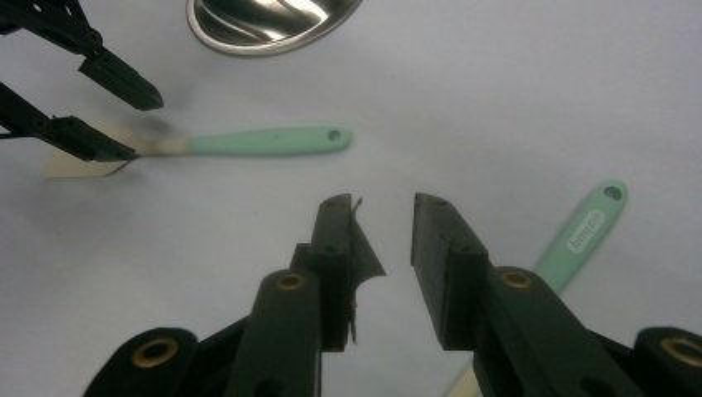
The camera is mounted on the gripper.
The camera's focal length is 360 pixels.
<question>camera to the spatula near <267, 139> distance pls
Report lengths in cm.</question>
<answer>22.7 cm</answer>
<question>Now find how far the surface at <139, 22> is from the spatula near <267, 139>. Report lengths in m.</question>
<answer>0.171 m</answer>
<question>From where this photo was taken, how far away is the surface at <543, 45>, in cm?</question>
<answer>22.2 cm</answer>
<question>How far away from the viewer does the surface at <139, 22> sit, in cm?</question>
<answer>29.0 cm</answer>
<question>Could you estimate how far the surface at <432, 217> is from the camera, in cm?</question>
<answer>8.9 cm</answer>
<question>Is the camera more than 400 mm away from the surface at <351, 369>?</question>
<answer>Nope</answer>
